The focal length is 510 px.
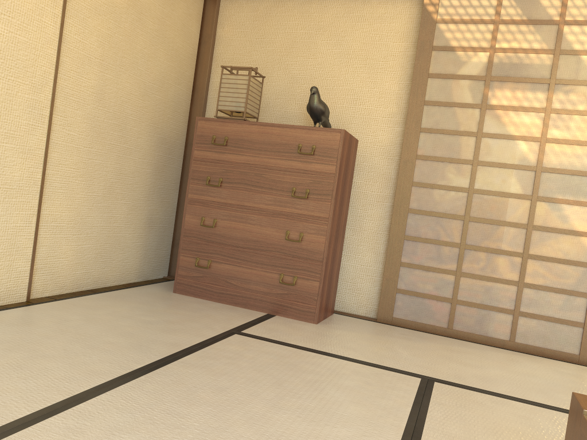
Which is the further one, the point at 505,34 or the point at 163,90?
the point at 163,90

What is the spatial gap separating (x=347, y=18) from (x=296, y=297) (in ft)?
6.67

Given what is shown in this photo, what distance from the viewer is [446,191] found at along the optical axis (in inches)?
130

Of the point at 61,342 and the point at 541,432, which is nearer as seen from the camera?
the point at 541,432

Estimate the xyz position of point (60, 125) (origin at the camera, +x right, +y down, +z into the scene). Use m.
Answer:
(-1.28, -0.52, 2.80)

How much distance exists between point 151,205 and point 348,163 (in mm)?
1477

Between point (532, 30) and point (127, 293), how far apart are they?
302 cm

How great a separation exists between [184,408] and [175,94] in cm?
269

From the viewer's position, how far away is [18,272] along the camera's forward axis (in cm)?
265

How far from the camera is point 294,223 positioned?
10.3ft

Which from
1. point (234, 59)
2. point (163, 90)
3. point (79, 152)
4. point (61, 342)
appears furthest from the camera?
point (234, 59)

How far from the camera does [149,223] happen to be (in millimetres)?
3706

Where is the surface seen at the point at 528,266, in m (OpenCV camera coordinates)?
(1.45, 0.29, 3.15)

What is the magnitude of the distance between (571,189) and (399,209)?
1.03 m

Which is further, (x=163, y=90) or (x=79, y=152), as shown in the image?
(x=163, y=90)

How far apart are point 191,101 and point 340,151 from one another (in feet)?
5.03

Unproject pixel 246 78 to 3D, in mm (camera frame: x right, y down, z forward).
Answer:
(-313, -940, 3369)

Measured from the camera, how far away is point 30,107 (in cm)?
257

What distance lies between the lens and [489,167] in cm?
323

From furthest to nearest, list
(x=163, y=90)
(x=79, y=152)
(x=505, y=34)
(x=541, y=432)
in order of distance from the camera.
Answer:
(x=163, y=90) → (x=505, y=34) → (x=79, y=152) → (x=541, y=432)

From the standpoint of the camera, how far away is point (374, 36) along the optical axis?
359 centimetres

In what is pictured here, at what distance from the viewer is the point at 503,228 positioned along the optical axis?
3.20 m

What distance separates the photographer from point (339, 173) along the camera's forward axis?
3.08 meters
